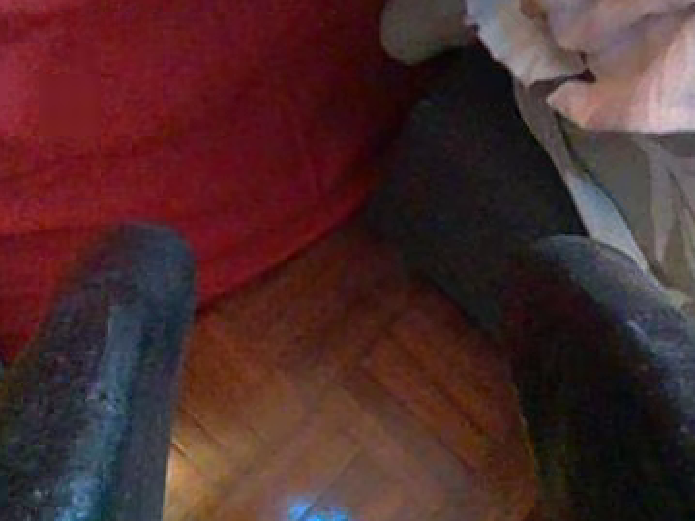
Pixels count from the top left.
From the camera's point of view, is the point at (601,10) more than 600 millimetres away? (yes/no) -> No
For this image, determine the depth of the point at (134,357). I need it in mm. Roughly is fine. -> 70 millimetres
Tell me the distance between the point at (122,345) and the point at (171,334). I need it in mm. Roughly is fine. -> 11 millimetres
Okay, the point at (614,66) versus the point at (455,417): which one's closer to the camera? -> The point at (614,66)
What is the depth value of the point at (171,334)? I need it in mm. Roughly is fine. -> 80 millimetres
